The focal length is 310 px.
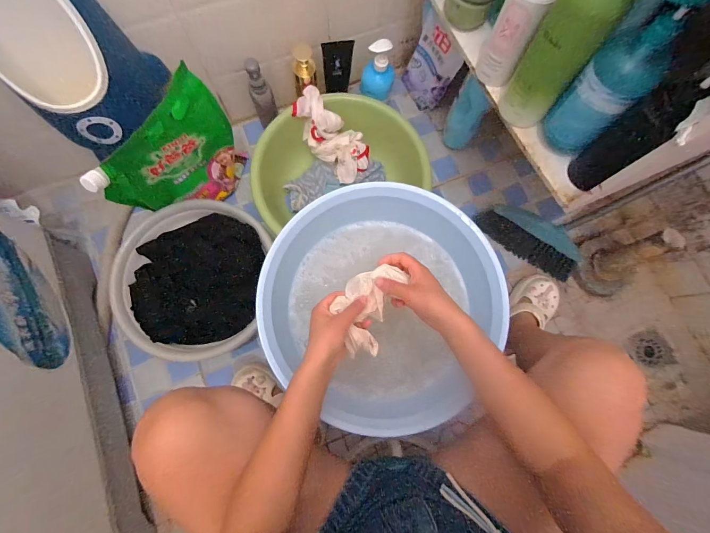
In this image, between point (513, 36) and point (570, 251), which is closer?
point (513, 36)

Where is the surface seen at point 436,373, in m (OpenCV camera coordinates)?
(0.141, 0.186, 0.541)

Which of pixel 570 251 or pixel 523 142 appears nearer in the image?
pixel 523 142

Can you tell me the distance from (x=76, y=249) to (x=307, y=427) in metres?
0.77

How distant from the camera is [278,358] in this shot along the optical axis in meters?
0.48

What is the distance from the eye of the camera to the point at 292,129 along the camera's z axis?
31.20 inches

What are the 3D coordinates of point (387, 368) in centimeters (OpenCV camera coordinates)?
(5.8, 18.2, 55.6)

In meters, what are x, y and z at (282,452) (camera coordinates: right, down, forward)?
(-0.081, 0.209, 0.349)

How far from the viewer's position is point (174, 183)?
27.67 inches

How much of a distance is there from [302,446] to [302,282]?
283 millimetres

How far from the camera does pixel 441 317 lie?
0.40 metres

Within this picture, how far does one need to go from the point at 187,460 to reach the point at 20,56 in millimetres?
647

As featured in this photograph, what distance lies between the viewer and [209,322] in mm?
721

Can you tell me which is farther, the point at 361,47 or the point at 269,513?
the point at 361,47

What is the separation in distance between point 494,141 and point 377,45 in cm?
39.3

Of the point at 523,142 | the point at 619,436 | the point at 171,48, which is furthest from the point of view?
the point at 171,48

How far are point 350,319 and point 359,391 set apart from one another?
167mm

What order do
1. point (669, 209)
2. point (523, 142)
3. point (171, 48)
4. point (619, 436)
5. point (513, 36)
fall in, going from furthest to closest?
point (669, 209) → point (171, 48) → point (523, 142) → point (513, 36) → point (619, 436)

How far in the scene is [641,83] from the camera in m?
0.39

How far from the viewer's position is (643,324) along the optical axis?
86.5cm

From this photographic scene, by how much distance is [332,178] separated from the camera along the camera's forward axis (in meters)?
0.81

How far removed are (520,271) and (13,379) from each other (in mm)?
1057

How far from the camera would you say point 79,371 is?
59.8 cm
